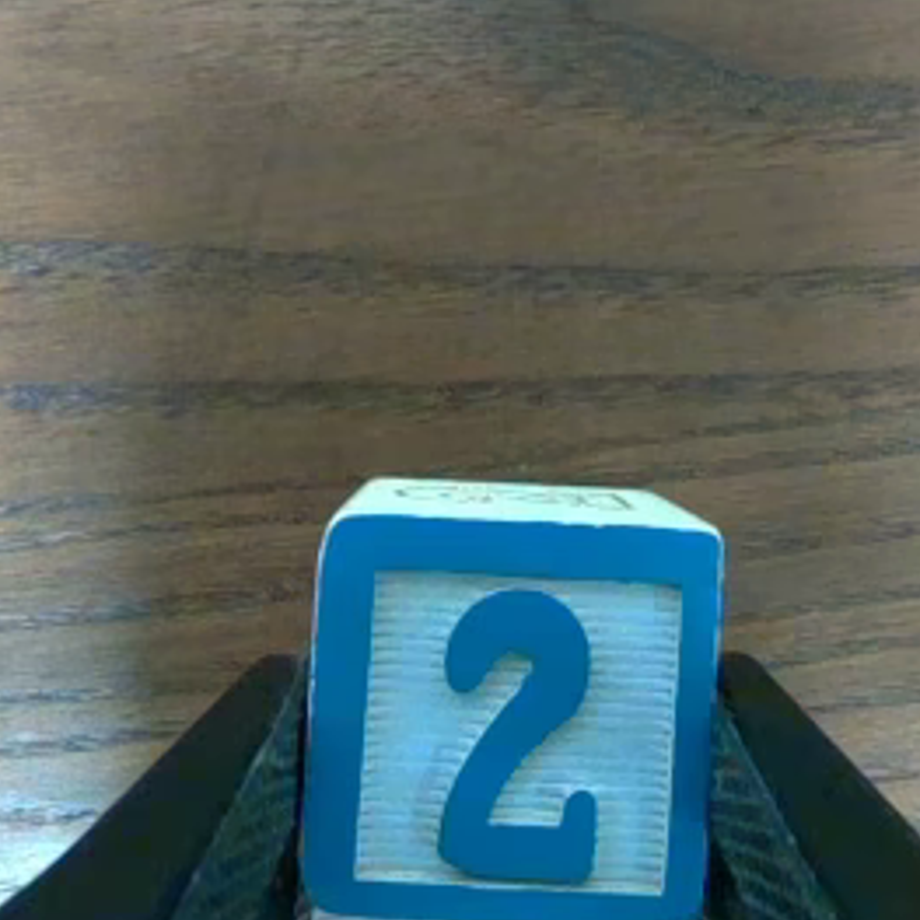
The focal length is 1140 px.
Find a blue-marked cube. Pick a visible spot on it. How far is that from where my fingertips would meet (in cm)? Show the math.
Where the fingertips would meet: pixel (482, 715), depth ≈ 9.5 cm
Blue-marked cube: pixel (512, 673), depth ≈ 8.2 cm
Ahead = object depth − fingertip depth = 8.2 − 9.5 = -1.3 cm
Right of the fingertips ≈ 0.2 cm
Down from the fingertips ≈ -0.8 cm
Distance = √(ahead² + right² + down²) = √((-1.3)² + 0.2² + (-0.8)²) = 1.5 cm
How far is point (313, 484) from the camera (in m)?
0.114
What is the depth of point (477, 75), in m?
0.118
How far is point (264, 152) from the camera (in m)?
0.116
